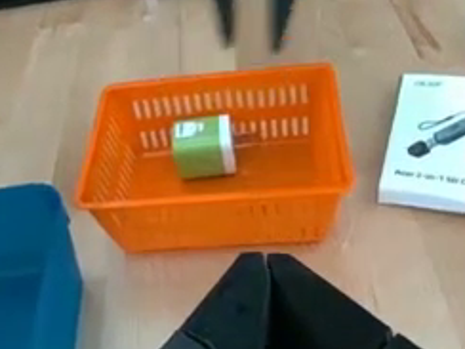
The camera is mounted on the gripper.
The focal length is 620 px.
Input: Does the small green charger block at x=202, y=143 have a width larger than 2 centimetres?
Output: yes
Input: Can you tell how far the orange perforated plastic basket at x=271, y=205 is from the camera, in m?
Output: It's roughly 0.330 metres from the lens.
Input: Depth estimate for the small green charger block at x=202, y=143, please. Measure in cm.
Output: Close to 39.5 centimetres.
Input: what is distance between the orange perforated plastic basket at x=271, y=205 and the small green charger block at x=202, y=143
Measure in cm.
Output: It comes to 8.2 centimetres.
